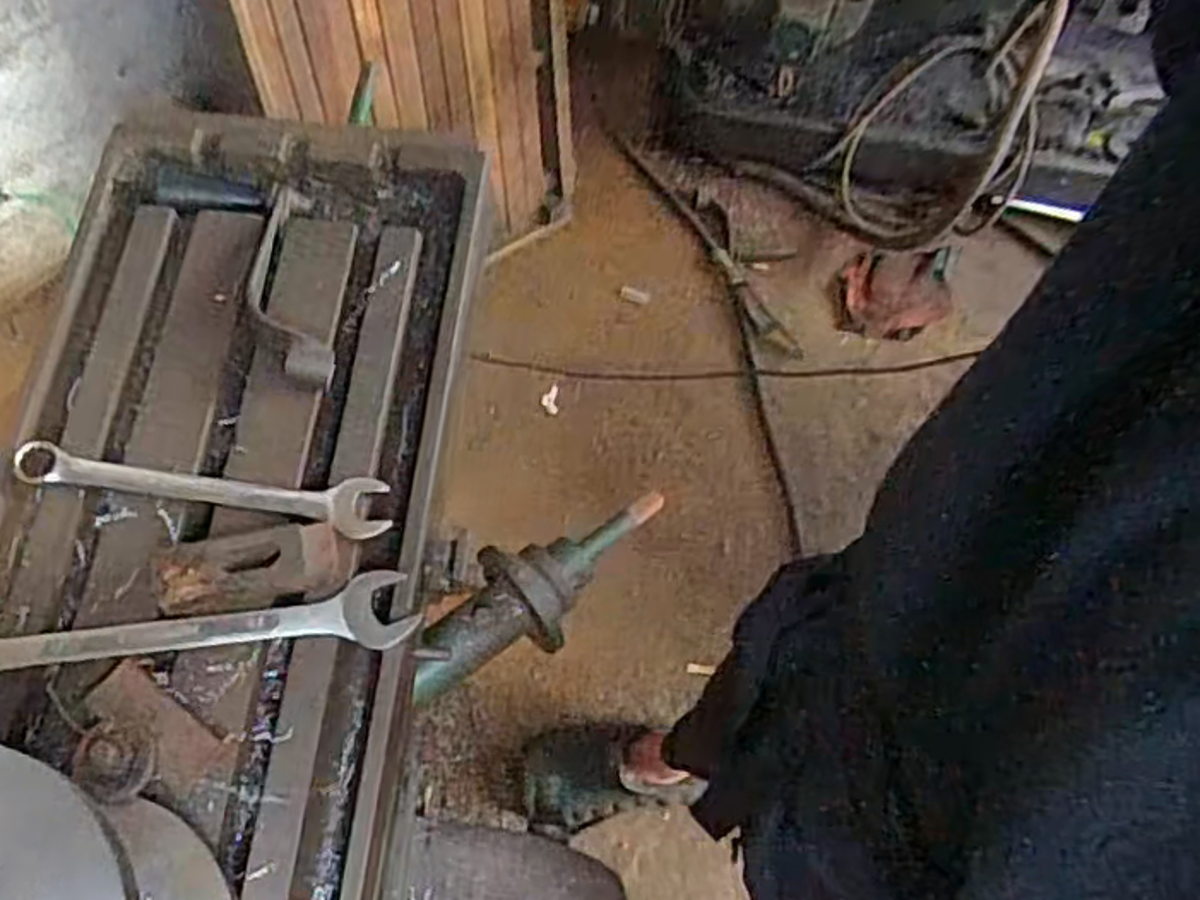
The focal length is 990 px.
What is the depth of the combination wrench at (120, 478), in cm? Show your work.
Edge pixels: (15, 478), (390, 520)
Real span across the view ≈ 22.0 cm
Apparent span = sqrt((390 - 15)^2 + (520 - 478)^2) = 377 px
Distance = focal length * real span / apparent span = 990 * 22.0 / 377 = 57.8 cm
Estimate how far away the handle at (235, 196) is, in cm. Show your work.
Edge pixels: (163, 168), (326, 388)
Real span across the view ≈ 17.7 cm
Apparent span = sqrt((326 - 163)^2 + (388 - 168)^2) = 274 px
Distance = focal length * real span / apparent span = 990 * 17.7 / 274 = 64.0 cm
